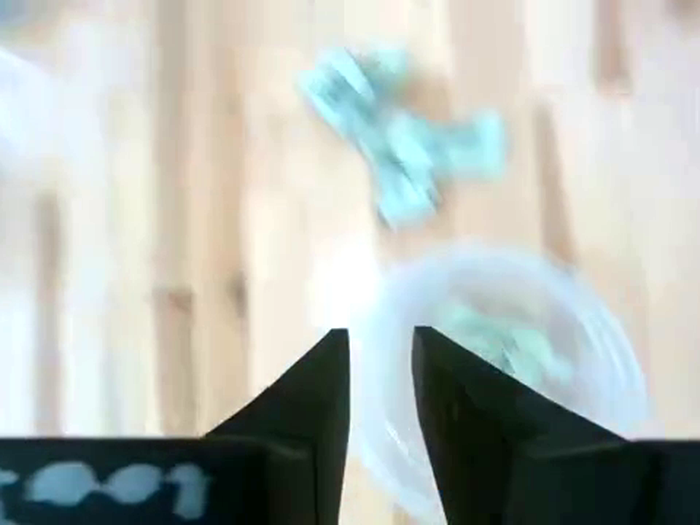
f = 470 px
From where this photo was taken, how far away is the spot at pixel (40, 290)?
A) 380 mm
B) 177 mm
A
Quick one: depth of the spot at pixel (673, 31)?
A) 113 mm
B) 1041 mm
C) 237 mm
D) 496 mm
C
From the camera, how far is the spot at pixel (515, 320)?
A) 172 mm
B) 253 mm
B
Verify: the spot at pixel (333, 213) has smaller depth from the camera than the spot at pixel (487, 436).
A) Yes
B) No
B
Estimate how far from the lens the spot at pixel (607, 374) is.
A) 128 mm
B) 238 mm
B
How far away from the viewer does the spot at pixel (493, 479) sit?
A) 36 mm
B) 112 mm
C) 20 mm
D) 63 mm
D
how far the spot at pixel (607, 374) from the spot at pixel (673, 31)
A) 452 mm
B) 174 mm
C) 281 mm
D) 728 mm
B
